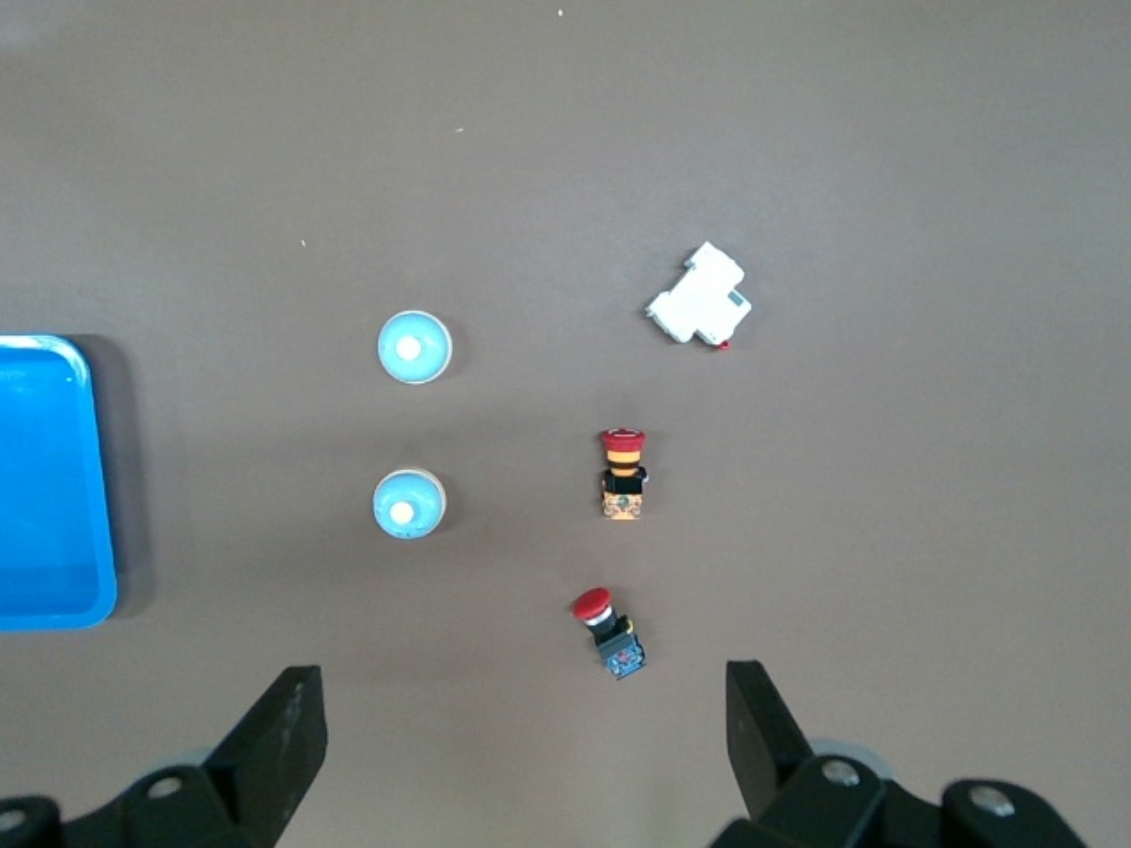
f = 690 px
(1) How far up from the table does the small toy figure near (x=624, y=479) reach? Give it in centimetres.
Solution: 2.9 centimetres
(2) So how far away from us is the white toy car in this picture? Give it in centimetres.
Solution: 57.5 centimetres
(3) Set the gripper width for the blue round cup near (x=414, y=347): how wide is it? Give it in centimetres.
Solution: 6.0 centimetres
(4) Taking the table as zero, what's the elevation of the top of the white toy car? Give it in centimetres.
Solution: 3.4 centimetres
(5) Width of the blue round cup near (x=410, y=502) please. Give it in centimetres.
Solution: 6.0 centimetres
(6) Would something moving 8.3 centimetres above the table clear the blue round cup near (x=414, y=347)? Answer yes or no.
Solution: yes
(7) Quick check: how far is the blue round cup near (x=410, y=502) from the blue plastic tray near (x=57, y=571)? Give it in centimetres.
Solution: 35.2 centimetres
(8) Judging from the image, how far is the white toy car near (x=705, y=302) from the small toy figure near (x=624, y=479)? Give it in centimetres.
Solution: 16.7 centimetres
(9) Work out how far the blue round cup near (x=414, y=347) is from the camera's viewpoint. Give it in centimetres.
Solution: 56.6 centimetres
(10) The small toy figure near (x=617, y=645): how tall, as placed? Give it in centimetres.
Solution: 3.0 centimetres
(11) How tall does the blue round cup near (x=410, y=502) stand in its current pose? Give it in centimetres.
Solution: 4.5 centimetres
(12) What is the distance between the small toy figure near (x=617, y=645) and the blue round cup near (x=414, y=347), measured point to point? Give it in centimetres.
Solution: 32.1 centimetres
